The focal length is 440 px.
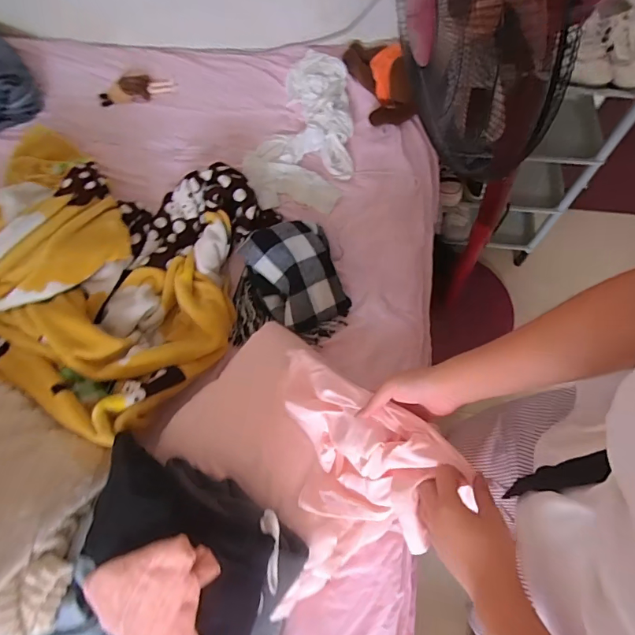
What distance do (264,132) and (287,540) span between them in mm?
975

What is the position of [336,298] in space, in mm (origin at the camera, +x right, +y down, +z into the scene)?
(39, -39, 902)

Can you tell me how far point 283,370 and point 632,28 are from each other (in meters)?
0.988

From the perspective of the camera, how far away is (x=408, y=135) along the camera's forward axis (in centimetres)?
108.6

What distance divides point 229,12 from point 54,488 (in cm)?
133.1

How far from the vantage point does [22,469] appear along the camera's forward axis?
675 mm

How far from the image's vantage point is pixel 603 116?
121.7cm

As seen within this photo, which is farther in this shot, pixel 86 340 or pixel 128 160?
pixel 128 160

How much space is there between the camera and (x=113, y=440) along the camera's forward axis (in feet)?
2.375

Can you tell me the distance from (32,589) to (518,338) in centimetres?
74.0

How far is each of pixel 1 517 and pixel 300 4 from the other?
1.367 meters

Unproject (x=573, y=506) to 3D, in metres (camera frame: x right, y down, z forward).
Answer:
(0.206, 0.153, 0.356)

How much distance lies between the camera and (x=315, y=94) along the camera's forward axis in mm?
1138

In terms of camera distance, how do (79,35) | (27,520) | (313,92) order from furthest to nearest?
(79,35), (313,92), (27,520)

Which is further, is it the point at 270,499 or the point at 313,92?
the point at 313,92

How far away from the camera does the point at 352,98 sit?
1.133 m

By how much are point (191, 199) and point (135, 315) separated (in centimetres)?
30.0

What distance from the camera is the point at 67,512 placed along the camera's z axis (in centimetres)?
67.7

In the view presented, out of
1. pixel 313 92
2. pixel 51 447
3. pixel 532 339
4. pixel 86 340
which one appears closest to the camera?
pixel 532 339

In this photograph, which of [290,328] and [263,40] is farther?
[263,40]

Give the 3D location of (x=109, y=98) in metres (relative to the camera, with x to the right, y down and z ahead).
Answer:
(-0.571, -0.601, 1.208)

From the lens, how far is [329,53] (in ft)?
3.920

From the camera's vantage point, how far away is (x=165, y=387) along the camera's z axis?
0.786 meters
